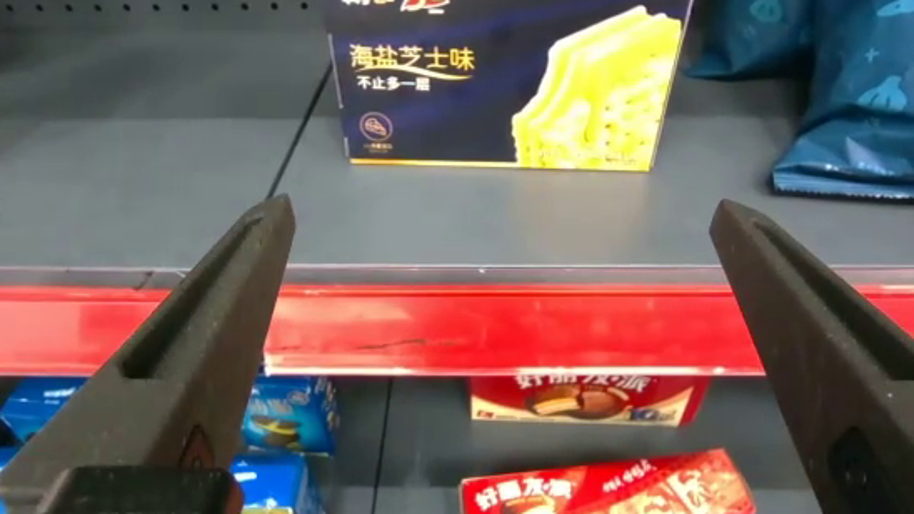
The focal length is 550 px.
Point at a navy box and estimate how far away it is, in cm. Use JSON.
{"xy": [511, 55], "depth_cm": 28.3}
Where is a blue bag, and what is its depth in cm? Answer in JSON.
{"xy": [888, 55], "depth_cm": 27.0}
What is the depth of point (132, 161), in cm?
31.1
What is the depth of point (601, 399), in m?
0.626
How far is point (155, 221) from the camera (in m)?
0.270
